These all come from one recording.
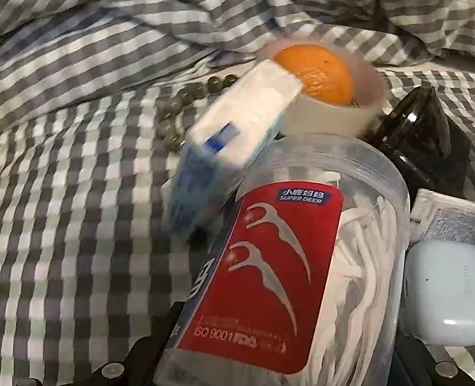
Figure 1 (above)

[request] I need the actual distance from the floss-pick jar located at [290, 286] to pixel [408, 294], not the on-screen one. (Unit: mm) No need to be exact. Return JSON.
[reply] {"estimate_mm": 67}
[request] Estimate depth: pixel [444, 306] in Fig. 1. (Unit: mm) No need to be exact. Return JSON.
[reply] {"estimate_mm": 98}
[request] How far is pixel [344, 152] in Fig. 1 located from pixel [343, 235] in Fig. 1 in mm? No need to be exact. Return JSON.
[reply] {"estimate_mm": 29}
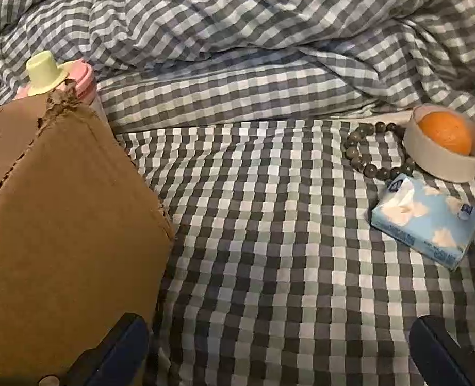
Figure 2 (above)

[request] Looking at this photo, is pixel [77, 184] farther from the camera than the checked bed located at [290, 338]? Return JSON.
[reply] {"estimate": false}
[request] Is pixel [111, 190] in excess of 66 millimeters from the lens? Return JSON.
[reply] {"estimate": true}
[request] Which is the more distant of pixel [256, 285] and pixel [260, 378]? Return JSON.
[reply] {"estimate": "pixel [256, 285]"}
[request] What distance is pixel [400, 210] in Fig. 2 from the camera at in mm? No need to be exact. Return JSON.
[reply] {"estimate_mm": 201}
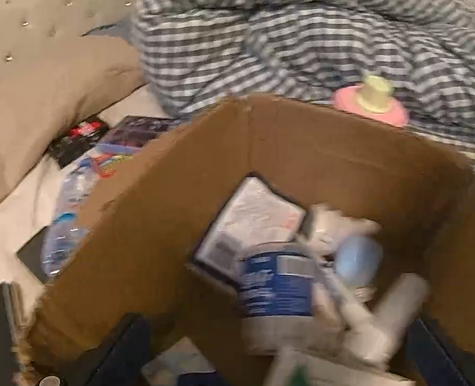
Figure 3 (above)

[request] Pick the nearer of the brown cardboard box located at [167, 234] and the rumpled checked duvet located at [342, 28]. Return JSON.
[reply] {"estimate": "brown cardboard box"}
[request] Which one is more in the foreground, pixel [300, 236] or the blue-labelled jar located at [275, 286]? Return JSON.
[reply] {"estimate": "blue-labelled jar located at [275, 286]"}
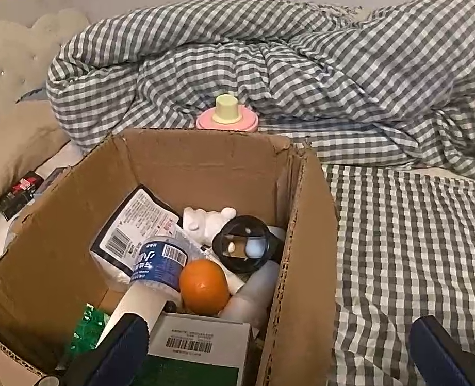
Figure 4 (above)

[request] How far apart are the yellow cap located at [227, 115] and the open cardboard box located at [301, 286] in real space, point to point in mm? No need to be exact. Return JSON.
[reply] {"estimate_mm": 269}
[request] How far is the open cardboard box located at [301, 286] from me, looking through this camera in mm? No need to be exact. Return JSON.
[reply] {"estimate_mm": 201}
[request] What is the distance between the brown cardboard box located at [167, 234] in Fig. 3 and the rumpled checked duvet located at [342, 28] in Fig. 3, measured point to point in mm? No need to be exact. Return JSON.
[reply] {"estimate_mm": 355}
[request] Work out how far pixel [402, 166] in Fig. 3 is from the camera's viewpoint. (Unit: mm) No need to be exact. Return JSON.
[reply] {"estimate_mm": 242}
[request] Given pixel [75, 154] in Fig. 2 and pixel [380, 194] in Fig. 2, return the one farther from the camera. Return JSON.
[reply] {"estimate": "pixel [380, 194] in Fig. 2"}
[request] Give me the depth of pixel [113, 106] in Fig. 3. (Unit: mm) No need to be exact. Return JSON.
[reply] {"estimate_mm": 648}
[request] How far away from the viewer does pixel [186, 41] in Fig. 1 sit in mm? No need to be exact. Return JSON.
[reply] {"estimate_mm": 220}
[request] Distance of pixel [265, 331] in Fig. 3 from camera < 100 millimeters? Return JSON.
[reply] {"estimate": false}
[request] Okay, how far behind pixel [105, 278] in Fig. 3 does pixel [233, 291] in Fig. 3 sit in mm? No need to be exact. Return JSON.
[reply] {"estimate_mm": 71}
